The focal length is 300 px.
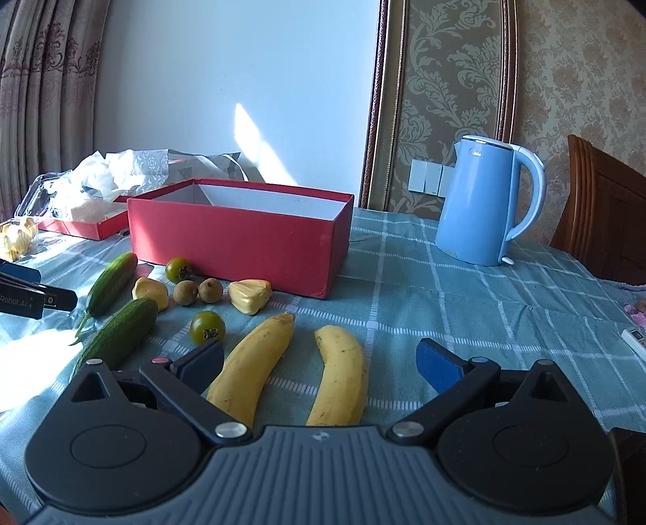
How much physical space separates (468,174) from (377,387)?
1.400ft

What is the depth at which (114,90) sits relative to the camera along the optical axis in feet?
3.040

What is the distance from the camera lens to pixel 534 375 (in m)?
0.070

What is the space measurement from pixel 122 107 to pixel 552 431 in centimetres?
147.9

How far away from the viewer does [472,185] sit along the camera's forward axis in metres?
0.481

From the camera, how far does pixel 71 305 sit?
181 millimetres

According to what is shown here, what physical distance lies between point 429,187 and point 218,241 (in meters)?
0.637

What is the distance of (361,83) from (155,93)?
0.799m

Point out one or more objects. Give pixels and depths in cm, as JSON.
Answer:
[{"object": "blue kettle", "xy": [483, 210], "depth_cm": 47.9}]

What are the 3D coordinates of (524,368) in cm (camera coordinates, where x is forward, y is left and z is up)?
(26.1, -22.2, -10.8)

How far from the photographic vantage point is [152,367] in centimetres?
8.0

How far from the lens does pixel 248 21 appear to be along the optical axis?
74.7cm

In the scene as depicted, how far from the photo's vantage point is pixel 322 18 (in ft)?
2.314

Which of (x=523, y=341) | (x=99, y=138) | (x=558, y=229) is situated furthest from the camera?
(x=99, y=138)

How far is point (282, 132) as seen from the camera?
0.896 meters

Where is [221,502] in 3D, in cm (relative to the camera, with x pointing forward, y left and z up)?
(3.6, 1.6, -3.7)

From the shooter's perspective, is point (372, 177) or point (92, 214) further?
point (372, 177)

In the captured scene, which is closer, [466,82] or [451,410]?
[451,410]
